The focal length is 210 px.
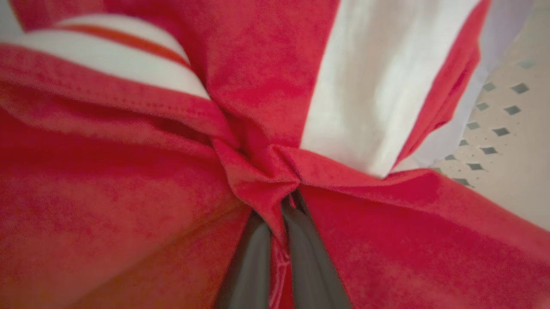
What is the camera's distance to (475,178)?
106 mm

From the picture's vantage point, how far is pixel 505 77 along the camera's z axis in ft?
0.345

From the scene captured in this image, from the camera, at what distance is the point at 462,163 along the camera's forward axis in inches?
4.47

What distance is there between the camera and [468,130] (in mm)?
119

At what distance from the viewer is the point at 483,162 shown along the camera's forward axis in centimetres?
10.8

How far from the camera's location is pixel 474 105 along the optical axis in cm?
11.8

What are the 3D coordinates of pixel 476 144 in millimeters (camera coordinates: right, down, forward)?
(114, -11, 113)

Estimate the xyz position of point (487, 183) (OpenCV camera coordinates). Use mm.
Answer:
(108, 10, 102)

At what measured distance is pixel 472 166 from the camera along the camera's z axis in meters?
0.110

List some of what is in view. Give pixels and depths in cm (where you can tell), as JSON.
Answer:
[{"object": "basket", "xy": [507, 141], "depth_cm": 10.4}, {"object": "red clothing", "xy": [128, 206]}]

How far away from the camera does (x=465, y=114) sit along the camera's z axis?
12.0 cm
